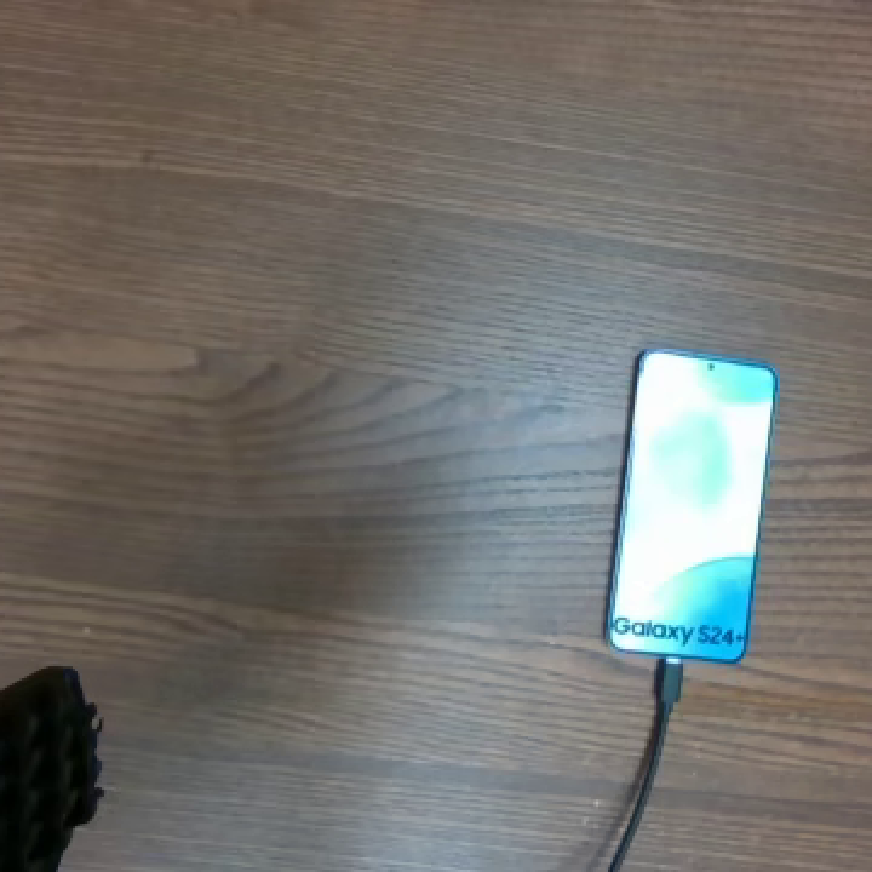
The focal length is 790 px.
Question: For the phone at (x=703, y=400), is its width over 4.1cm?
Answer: Yes

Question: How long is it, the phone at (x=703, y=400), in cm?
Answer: Around 15.6cm, longest side.

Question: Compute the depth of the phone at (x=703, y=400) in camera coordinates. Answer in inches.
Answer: Its depth is about 16.2in.

